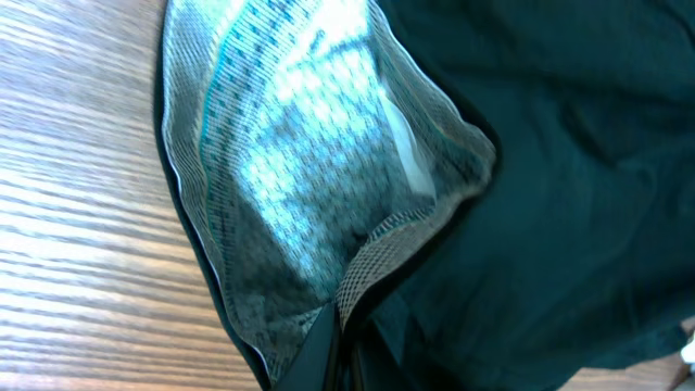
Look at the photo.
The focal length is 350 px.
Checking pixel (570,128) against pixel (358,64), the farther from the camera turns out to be pixel (570,128).
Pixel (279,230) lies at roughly 16.0 centimeters from the camera.
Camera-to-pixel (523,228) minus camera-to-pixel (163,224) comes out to 7.0 centimeters.
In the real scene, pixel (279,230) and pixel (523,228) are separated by 15.1 centimeters, point to point.
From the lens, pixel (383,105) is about 15.6 centimeters away.
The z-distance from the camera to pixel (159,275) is 15.4 centimeters.
